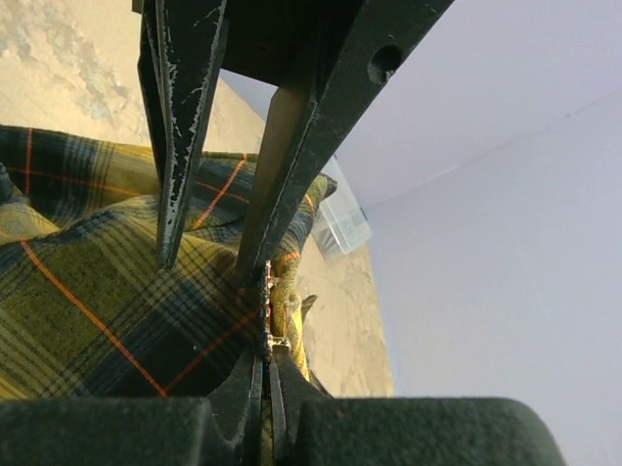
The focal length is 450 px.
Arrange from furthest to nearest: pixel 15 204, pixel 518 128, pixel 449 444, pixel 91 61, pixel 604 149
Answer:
1. pixel 518 128
2. pixel 604 149
3. pixel 91 61
4. pixel 15 204
5. pixel 449 444

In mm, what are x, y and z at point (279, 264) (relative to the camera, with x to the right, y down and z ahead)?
(-12, 12, 166)

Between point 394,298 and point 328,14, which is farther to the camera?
point 394,298

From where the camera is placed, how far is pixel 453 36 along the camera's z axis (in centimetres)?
65.8

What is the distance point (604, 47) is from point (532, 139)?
0.16 metres

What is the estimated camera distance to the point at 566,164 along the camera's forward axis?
728 mm

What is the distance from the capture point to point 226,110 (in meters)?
0.61

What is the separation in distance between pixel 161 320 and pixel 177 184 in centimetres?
7.8

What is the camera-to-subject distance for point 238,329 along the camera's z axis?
0.569ft

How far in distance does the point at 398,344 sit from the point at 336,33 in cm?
68.1

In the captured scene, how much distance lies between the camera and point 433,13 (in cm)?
10.8

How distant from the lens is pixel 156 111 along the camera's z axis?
147 millimetres

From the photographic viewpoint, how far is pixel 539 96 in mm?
752

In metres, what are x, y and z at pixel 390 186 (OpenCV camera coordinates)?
(0.151, -0.090, 0.881)

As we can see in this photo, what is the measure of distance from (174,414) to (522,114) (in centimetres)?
85.3

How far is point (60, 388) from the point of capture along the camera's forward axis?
0.18 metres

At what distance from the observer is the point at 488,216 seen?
0.76 metres

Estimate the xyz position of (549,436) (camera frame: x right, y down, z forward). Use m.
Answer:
(0.017, 0.015, 0.033)

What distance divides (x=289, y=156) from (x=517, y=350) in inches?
24.02

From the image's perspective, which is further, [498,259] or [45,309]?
[498,259]

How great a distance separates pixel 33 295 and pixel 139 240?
0.05 m

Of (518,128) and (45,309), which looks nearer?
(45,309)

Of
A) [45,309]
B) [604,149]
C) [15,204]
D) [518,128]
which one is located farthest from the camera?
[518,128]
